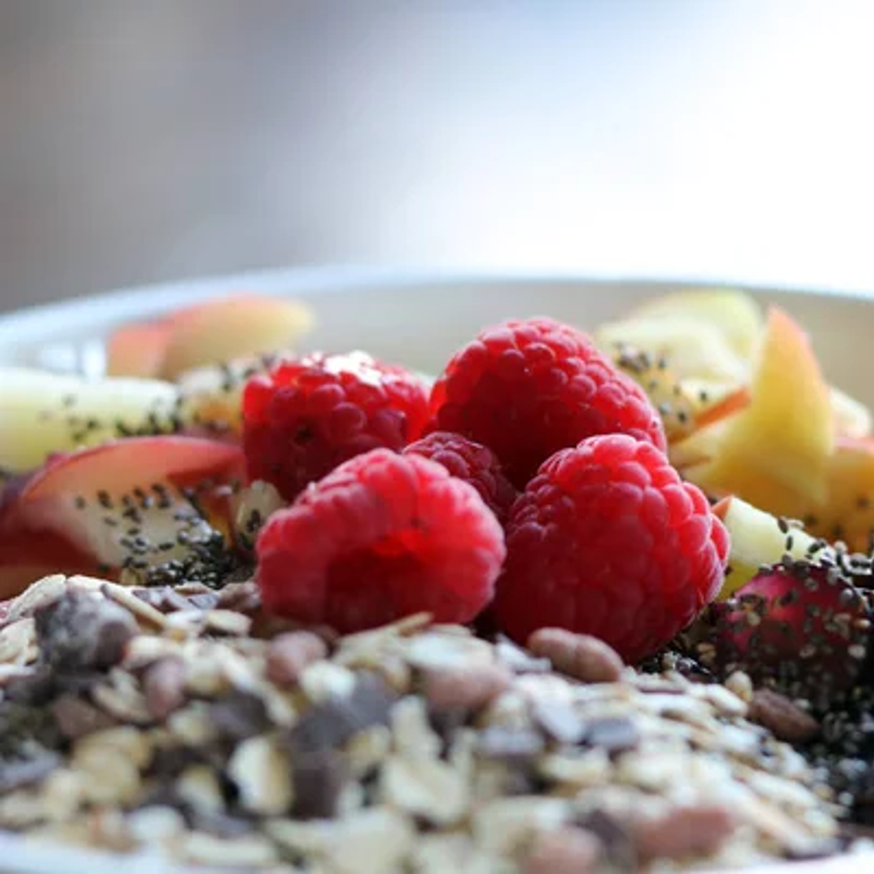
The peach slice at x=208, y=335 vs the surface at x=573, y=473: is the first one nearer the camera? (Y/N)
N.
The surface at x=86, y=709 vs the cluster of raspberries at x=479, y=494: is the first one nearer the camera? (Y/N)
Y.
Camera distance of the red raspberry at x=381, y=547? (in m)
From the lens, the red raspberry at x=381, y=547 is about 0.200 m away.
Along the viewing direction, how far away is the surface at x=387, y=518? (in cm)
The surface at x=387, y=518 lies at roughly 19.5 cm from the camera.
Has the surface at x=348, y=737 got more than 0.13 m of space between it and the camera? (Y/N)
Y.
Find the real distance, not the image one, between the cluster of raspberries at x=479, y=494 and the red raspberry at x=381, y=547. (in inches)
The distance of the cluster of raspberries at x=479, y=494 from the red raspberry at x=381, y=547 is about 0.8 in.
